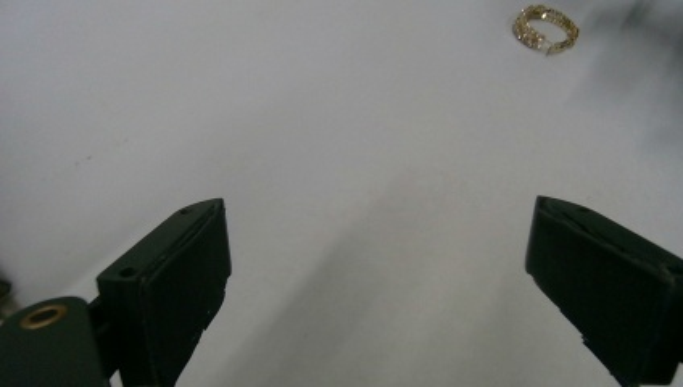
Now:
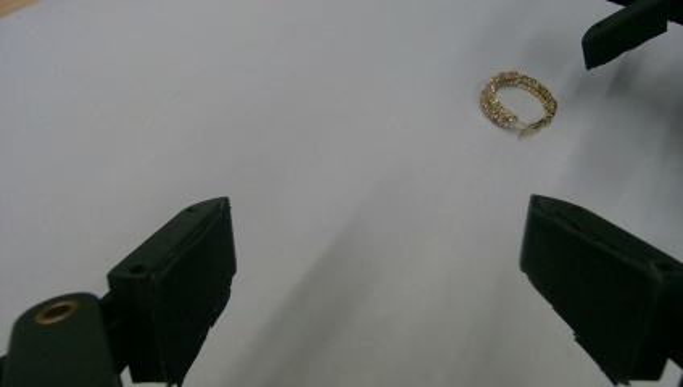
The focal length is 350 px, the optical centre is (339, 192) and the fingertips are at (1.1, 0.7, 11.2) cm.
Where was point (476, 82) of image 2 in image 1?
[509, 14]
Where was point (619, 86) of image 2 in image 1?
[632, 21]
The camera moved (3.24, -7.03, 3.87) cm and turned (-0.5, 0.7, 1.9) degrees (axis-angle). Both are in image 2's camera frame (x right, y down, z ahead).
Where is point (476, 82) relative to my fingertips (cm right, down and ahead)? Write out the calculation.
Same point in image 1: (509, 14)
Lens distortion: small
With the camera's turn undone = (509, 14) rotated by (0.5, -0.7, -1.9) degrees = (498, 6)
Disparity in y = 6 - 82 = -76 px
Pixels from centre = 6 - 192 = -186 px
Depth = (focal length · move down - pixels from centre · move ahead) / disparity = (350 · (-7.03) - (-186) · 3.87) / (-76) = (-2460.5 - (-719.82)) / (-76) = -1740.68 / (-76) = 22.9 cm
Right of the camera = (x - centre x) · depth / focal length = (476 - 339) · 22.9 / 350 = 9.0 cm
Down from the camera = (y - centre y) · depth / focal length = (82 - 192) · 22.9 / 350 = -7.2 cm
Offset = (right, down, depth) - fingertips = (9.0, -7.2, 22.9) - (1.1, 0.7, 11.2) = (7.9, -7.9, 11.7) cm
If I closed now, would that point be between the fingertips? no
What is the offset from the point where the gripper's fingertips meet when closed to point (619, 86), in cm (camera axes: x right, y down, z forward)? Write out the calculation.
Same point in image 1: (632, 21)
Lens distortion: small
With the camera's turn undone = (632, 21) rotated by (0.5, -0.7, -1.9) degrees = (620, 9)
Disparity in y = 9 - 86 = -77 px
Pixels from centre = 9 - 192 = -183 px
Depth = (focal length · move down - pixels from centre · move ahead) / disparity = (350 · (-7.03) - (-183) · 3.87) / (-77) = (-2460.5 - (-708.21)) / (-77) = -1752.29 / (-77) = 22.8 cm
Right of the camera ≈ 18.5 cm
Down from the camera ≈ -7.0 cm
Offset = (right, down, depth) - fingertips = (18.5, -7.0, 22.8) - (1.1, 0.7, 11.2) = (17.4, -7.7, 11.6) cm
If I closed now, would that point be between the fingertips? no
